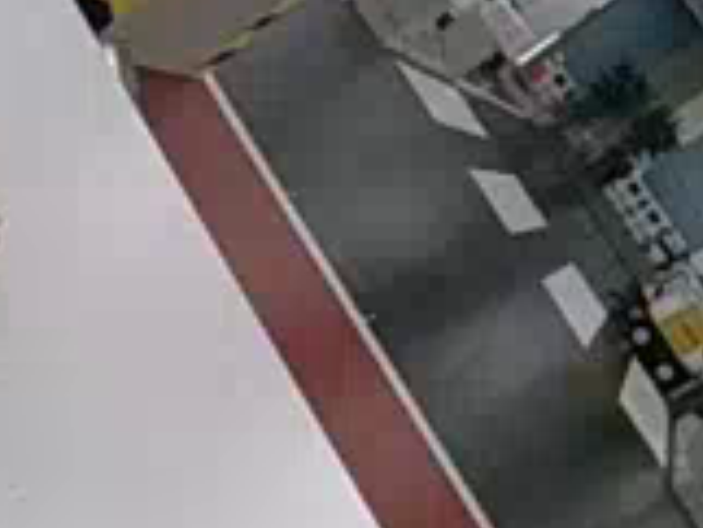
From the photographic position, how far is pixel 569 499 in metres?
4.32

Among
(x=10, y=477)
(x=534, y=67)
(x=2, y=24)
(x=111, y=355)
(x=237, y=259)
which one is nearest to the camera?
(x=10, y=477)

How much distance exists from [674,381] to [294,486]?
29.654 feet

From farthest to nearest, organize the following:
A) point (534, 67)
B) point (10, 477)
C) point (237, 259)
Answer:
point (534, 67) > point (237, 259) > point (10, 477)

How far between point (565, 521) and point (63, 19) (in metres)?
3.78

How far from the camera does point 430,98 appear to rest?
7518 mm

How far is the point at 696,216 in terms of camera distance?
1154.8 centimetres

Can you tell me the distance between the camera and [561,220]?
9.87 metres

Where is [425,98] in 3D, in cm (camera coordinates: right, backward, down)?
(53.9, -737.9, -126.3)

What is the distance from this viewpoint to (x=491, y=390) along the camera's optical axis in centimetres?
421.1

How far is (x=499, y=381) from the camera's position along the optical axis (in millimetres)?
4453

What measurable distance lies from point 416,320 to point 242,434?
11.149ft

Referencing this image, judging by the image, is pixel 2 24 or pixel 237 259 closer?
pixel 2 24

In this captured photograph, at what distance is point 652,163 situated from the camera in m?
11.49

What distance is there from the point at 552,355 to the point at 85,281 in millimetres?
5460

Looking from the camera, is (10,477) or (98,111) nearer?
(10,477)

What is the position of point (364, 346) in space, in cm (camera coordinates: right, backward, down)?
(3.3, -318.6, 27.9)

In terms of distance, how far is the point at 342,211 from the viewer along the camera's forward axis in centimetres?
386.7

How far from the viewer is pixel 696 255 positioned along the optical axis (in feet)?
38.25

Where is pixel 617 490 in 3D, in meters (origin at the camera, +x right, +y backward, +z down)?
(1.399, -5.189, 1.214)

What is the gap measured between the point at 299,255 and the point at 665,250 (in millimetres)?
9355

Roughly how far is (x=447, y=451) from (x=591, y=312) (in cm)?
500.7

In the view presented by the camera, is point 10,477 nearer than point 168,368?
Yes
